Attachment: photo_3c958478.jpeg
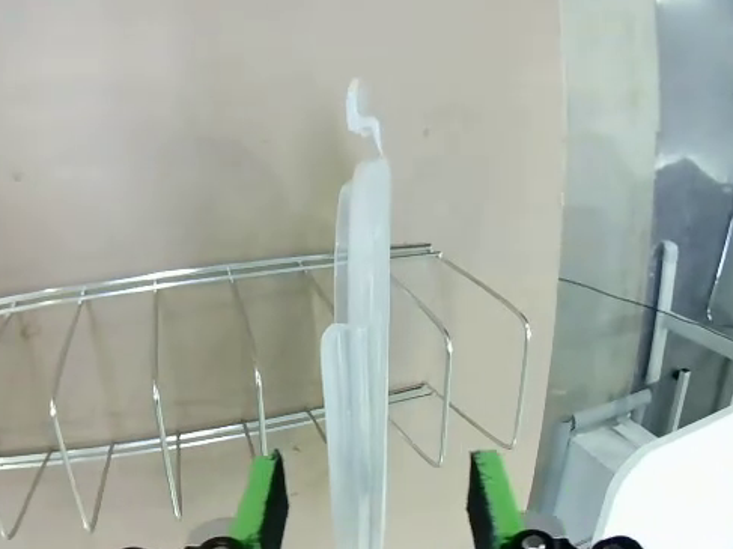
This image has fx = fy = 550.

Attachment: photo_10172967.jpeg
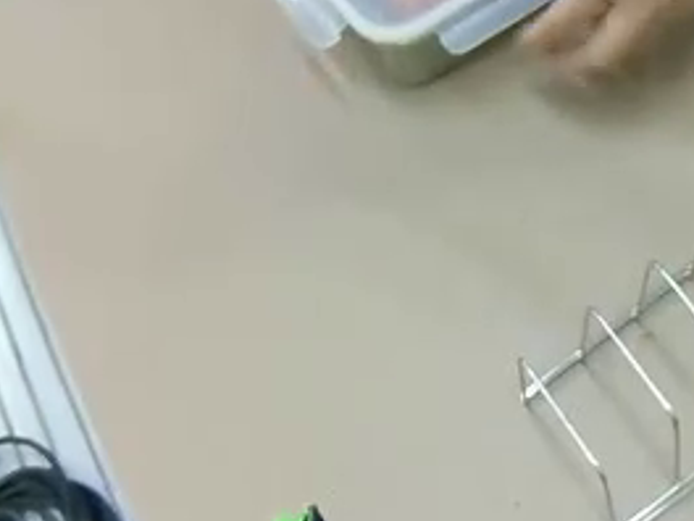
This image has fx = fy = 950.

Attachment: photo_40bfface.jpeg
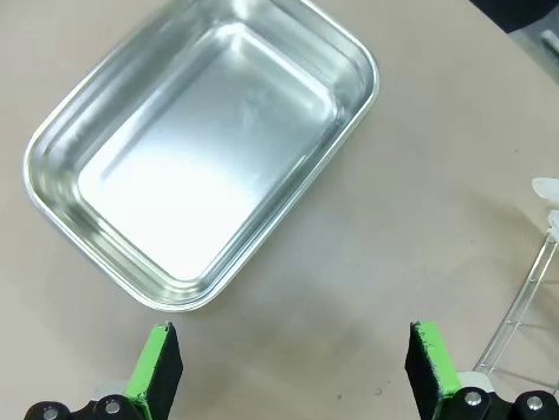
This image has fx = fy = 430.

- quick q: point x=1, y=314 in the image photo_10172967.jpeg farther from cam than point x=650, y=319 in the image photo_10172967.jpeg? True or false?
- true
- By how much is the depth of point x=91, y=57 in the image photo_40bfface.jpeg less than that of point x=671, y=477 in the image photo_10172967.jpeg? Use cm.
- 18.0 centimetres
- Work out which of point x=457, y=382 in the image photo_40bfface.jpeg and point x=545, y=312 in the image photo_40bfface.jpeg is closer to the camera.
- point x=457, y=382 in the image photo_40bfface.jpeg
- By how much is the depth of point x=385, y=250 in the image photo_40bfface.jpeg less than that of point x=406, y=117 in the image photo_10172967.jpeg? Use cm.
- 29.9 centimetres
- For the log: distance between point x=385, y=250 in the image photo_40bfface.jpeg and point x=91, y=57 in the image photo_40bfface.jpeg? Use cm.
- approximately 24.0 centimetres
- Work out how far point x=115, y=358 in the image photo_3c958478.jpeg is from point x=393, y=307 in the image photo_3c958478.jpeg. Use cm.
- approximately 15.3 centimetres
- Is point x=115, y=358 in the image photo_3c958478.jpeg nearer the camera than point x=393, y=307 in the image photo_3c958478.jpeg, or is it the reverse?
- point x=115, y=358 in the image photo_3c958478.jpeg
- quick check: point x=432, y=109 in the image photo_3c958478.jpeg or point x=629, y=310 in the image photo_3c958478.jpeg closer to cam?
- point x=432, y=109 in the image photo_3c958478.jpeg
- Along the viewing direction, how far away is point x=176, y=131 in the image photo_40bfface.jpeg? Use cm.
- approximately 26.6 centimetres
